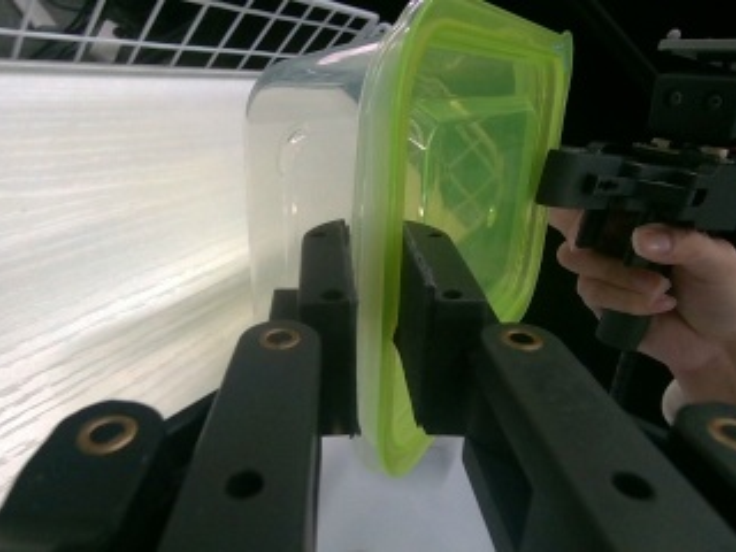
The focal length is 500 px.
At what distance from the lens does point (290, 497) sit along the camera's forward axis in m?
0.049

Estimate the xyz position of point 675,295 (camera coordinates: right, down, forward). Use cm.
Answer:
(16.7, 1.1, 28.1)

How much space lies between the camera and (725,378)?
0.982ft

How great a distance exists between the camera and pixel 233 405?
0.061 meters

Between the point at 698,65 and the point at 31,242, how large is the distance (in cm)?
41.4

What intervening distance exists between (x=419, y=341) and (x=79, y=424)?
0.055 meters

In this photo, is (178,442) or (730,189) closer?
(178,442)

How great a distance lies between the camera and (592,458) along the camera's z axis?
0.056 metres

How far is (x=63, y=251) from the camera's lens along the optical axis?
342 mm

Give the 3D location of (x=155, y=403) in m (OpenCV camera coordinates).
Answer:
(-0.145, 0.087, 0.331)

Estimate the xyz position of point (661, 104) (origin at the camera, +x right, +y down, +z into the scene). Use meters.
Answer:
(0.153, -0.090, 0.269)

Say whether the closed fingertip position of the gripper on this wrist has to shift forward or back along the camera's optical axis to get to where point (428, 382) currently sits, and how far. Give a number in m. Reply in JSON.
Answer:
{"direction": "back", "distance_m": 0.019}

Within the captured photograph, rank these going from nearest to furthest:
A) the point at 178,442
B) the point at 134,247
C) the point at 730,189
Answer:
the point at 178,442 < the point at 730,189 < the point at 134,247

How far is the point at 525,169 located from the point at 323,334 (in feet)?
0.514

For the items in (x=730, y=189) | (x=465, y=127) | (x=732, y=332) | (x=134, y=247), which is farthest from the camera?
(x=134, y=247)

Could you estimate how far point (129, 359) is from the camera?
335mm

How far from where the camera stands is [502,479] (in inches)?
2.99

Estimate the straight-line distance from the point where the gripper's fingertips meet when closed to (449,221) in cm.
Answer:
10.5

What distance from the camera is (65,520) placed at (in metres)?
0.046

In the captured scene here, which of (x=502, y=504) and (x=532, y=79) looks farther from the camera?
(x=532, y=79)

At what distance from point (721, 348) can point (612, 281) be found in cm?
7.5

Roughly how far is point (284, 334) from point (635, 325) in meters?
0.269

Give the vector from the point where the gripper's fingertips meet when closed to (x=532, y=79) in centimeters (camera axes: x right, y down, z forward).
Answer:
(6.4, -7.1, 8.7)

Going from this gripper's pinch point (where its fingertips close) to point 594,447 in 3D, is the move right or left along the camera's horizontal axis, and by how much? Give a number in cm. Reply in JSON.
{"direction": "right", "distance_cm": 2.7}

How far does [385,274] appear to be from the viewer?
4.07 inches

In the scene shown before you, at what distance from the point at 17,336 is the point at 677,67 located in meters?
0.407

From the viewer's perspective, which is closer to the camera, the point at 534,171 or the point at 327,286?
the point at 327,286
